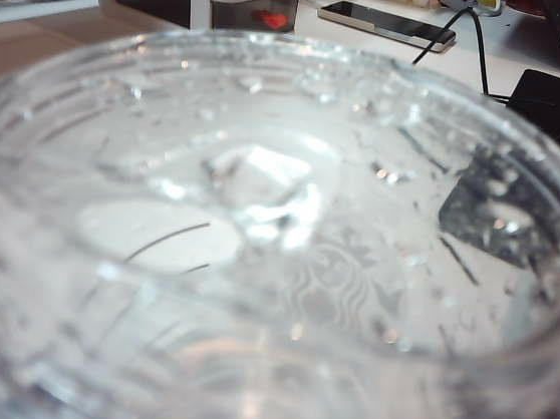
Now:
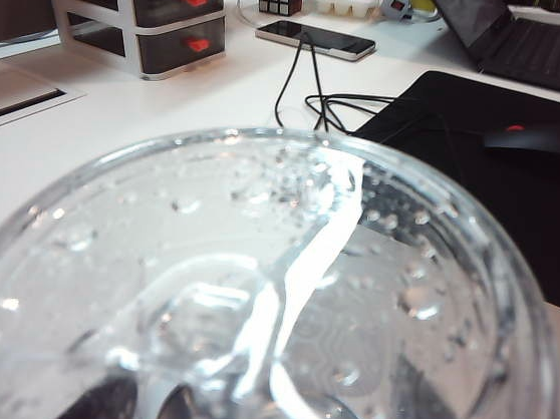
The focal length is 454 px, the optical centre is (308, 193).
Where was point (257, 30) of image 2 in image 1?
[320, 10]
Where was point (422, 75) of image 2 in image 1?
[523, 74]
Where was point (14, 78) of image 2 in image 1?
[50, 44]
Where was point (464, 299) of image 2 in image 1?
out of view
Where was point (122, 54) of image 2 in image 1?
[185, 24]
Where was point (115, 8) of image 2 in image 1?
out of view
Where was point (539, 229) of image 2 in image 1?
out of view
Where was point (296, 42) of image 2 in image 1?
[368, 27]
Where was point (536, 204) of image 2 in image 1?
out of view
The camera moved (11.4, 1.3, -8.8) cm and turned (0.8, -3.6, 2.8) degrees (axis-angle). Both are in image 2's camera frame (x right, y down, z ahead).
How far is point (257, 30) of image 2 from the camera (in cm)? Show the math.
Same point in image 1: (320, 10)
Lens distortion: small
Without the rotation = (320, 10) rotated by (-0.8, 3.6, -2.8) degrees = (340, 16)
Parallax in x = 340 - 257 = 83 px
Pixels from centre = 340 - 308 = 32 px
Depth = (focal length * move right - pixels from centre * move ahead) / parallax = (454 * 11.4 - 32 * (-8.8)) / 83 = (5175.6 - (-281.6)) / 83 = 5457.2 / 83 = 65.7 cm
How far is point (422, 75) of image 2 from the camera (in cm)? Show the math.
Same point in image 1: (523, 74)
Lens distortion: small
Without the rotation = (523, 74) rotated by (-0.8, 3.6, -2.8) degrees = (552, 66)
Parallax in x = 552 - 422 = 130 px
Pixels from centre = 552 - 308 = 244 px
Depth = (focal length * move right - pixels from centre * move ahead) / parallax = (454 * 11.4 - 244 * (-8.8)) / 130 = (5175.6 - (-2147.2)) / 130 = 7322.8 / 130 = 56.3 cm
